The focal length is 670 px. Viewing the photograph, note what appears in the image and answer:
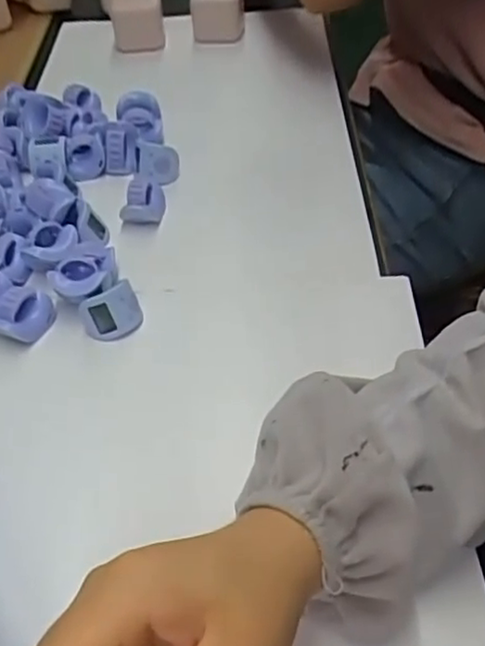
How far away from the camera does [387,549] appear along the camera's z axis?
25.7cm

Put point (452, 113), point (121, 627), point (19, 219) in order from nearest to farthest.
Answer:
point (121, 627)
point (19, 219)
point (452, 113)

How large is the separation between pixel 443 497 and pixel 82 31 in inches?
31.87

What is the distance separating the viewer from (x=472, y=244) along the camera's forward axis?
79.8 cm

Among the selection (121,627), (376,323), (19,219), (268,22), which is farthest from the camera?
(376,323)

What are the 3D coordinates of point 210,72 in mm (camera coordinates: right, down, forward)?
(-37, -290, 836)

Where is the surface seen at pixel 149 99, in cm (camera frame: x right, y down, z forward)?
(-8.3, -19.8, 63.4)

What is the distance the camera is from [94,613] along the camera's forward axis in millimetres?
204

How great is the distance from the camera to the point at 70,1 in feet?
3.13

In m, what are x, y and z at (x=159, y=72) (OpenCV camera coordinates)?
(-0.099, -0.293, 0.844)

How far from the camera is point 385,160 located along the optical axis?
821 mm

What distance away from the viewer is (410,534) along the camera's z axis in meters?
0.26

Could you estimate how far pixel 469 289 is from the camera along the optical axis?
0.89 meters

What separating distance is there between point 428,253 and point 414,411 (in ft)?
1.77

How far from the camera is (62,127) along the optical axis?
2.025 feet

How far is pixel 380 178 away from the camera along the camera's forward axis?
825 mm

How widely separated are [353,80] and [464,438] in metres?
0.64

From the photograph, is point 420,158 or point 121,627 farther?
point 420,158

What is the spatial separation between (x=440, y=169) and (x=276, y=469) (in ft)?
1.93

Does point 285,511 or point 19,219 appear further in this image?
point 19,219

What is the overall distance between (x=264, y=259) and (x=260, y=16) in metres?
0.30

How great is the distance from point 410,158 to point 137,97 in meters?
0.32

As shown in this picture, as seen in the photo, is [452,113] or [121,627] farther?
[452,113]
